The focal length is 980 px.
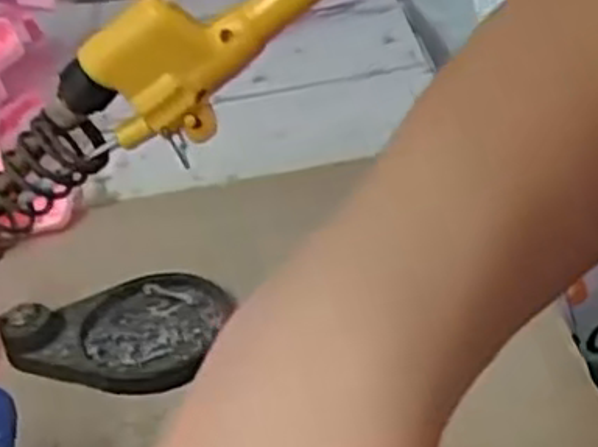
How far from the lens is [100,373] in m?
0.410

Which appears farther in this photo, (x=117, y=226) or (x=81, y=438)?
(x=117, y=226)

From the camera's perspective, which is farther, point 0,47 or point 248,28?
point 0,47

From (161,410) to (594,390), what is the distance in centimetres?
17.1

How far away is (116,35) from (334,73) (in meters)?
0.273

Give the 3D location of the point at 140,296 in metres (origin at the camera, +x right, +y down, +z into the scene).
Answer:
(-0.071, 0.033, 0.448)

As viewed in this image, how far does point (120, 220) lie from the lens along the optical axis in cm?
48.7

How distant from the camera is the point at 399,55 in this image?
62.7 cm

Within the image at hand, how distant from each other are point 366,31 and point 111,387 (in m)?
0.327

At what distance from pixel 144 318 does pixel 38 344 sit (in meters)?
0.046

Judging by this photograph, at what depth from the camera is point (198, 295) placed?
442 millimetres

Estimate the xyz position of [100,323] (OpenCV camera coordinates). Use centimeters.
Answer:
(-8.7, 4.4, 43.6)

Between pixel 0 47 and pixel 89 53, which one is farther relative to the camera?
pixel 0 47

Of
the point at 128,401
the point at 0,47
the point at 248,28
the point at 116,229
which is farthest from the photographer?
the point at 0,47

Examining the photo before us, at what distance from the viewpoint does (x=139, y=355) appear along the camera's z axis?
41.5 centimetres

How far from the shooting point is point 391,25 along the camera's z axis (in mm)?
658

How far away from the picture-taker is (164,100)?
14.42 inches

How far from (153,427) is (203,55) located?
0.478 ft

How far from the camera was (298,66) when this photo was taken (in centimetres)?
60.9

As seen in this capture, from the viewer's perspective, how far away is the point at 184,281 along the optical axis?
44.8 centimetres

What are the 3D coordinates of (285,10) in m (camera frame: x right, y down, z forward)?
(-0.004, -0.077, 0.360)

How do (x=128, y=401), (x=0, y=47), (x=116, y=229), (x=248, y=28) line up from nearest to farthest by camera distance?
(x=248, y=28) < (x=128, y=401) < (x=116, y=229) < (x=0, y=47)

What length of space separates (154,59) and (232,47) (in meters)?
0.028
